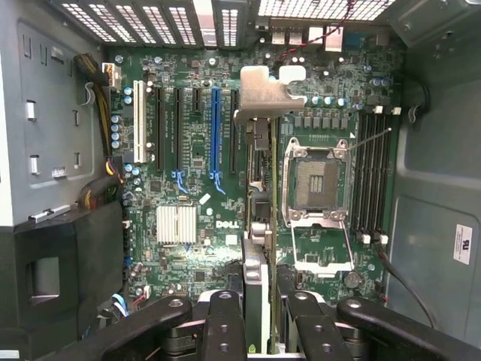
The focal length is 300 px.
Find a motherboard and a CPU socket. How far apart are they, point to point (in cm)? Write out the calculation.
Motherboard: at (177, 138), depth ≈ 32.5 cm
CPU socket: at (316, 172), depth ≈ 33.4 cm
Difference in the image plane ≈ 15.9 cm
Depth difference = 33.4 - 32.5 = 0.9 cm
Straight-line distance = sqrt(difference in the image plane^2 + depth difference^2) = sqrt(15.9^2 + 0.9^2) = 15.9 cm
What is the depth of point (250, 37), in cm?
31.0
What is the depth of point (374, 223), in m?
0.34
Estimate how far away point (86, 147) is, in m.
0.29
